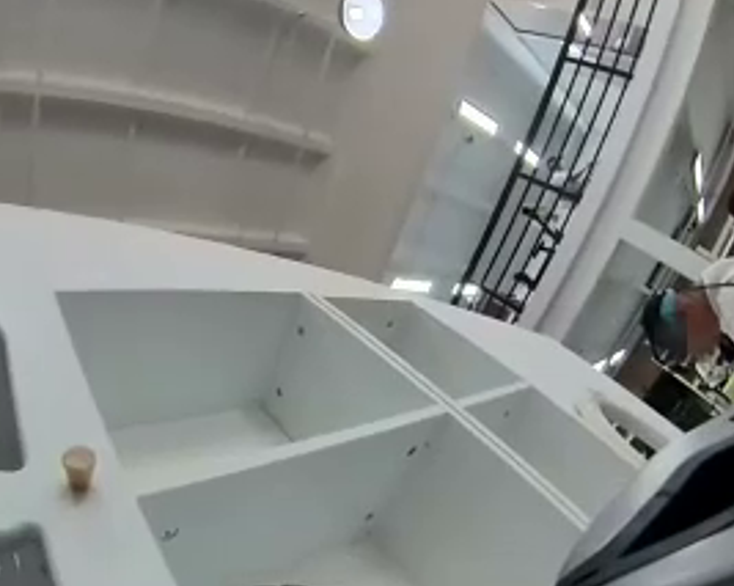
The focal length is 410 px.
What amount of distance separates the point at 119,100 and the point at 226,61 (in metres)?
1.24

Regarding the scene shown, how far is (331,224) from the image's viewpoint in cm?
608.3

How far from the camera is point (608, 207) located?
3.88 m

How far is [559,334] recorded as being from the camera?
13.484 ft

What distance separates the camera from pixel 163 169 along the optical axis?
4213 millimetres

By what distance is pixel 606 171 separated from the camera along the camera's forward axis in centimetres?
385.2

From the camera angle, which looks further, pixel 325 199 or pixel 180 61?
pixel 325 199

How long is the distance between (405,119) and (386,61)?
783 millimetres

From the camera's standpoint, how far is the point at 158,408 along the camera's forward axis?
57.2 cm

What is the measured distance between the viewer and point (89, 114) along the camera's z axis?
3439 mm

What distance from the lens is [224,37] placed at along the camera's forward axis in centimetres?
407.0

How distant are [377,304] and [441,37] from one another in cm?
527.9

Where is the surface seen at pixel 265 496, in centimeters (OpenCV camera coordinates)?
(-8.3, 17.3, 31.8)

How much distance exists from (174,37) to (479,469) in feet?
15.56

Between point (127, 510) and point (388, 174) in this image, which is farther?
point (388, 174)

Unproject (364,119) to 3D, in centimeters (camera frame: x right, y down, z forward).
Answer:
(1.1, -228.7, 554.2)

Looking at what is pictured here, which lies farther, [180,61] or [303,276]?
[180,61]

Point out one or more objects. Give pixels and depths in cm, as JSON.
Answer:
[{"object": "knob", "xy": [81, 469], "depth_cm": 18.0}]
